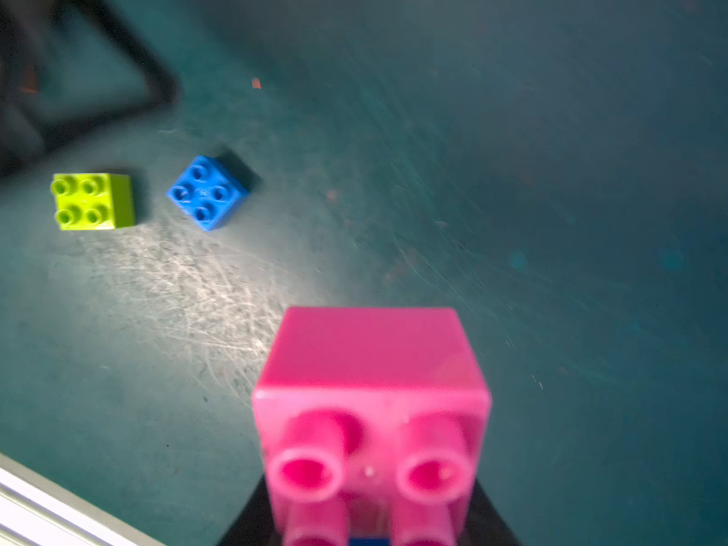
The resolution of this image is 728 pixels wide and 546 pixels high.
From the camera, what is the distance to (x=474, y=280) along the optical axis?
0.227 meters

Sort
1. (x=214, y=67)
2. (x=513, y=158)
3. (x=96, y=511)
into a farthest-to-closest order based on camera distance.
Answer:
1. (x=96, y=511)
2. (x=513, y=158)
3. (x=214, y=67)

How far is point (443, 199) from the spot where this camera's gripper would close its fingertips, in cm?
16.4

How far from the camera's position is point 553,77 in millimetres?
208

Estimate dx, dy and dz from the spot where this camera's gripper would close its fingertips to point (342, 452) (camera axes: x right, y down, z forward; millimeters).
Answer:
(-7, -19, -40)

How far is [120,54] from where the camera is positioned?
18.5cm

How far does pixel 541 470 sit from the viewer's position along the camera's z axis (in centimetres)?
25.9

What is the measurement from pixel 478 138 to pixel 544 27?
0.255 ft

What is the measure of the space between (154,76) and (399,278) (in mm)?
201

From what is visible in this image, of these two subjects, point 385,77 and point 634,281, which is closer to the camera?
point 385,77

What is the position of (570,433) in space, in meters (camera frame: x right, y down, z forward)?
(0.168, 0.122, 0.255)

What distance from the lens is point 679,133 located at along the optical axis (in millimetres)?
221

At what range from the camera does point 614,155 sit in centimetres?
22.0

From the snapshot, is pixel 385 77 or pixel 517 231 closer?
pixel 385 77

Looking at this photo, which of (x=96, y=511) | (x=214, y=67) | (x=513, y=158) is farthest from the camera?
(x=96, y=511)

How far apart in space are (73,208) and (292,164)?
0.132m

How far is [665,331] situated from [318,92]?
0.312 meters

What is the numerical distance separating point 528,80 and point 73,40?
29.2 cm

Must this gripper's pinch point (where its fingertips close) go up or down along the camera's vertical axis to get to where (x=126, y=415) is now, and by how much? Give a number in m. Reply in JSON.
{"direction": "down", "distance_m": 0.049}

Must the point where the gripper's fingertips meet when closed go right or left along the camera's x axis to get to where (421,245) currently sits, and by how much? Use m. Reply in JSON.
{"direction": "right", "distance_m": 0.038}

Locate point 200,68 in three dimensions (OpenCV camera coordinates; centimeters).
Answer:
(-10.4, -12.1, 19.0)

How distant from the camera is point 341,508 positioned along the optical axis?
6.1 cm

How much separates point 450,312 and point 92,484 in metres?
0.310

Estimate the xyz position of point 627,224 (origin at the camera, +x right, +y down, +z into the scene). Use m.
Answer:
(0.194, -0.034, 0.229)

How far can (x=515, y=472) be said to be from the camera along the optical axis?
258 mm

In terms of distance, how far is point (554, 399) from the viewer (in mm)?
249
